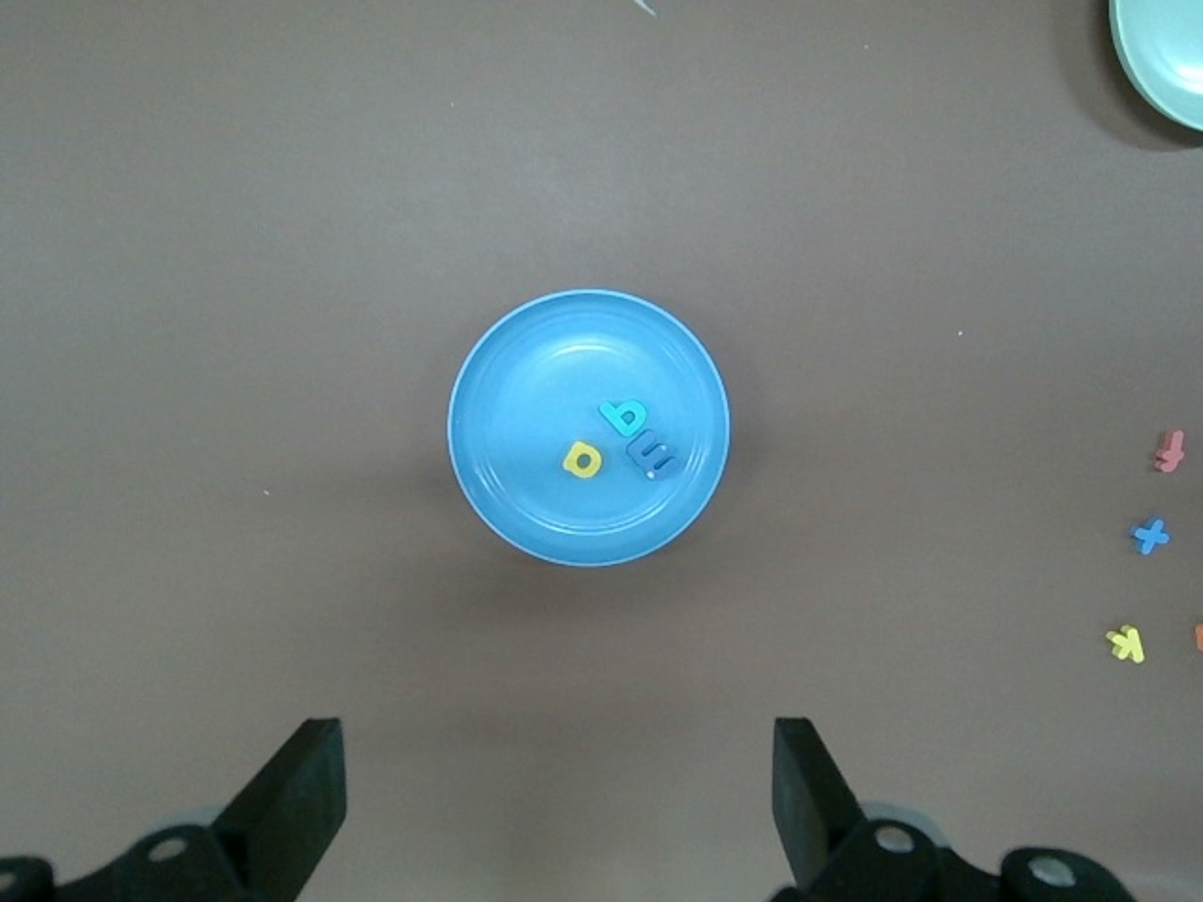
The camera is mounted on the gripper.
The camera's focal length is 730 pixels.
Is the blue plate at pixel [546, 367] more than 10 inches wide, edge to edge? (Y/N) Answer: N.
Compute the norm of the vector from the blue plate at pixel [546, 367] to the pale green plate at pixel [1166, 57]. In inches, please. Answer: 19.0
The pale green plate at pixel [1166, 57] is how far from the camera in inches? Answer: 19.9
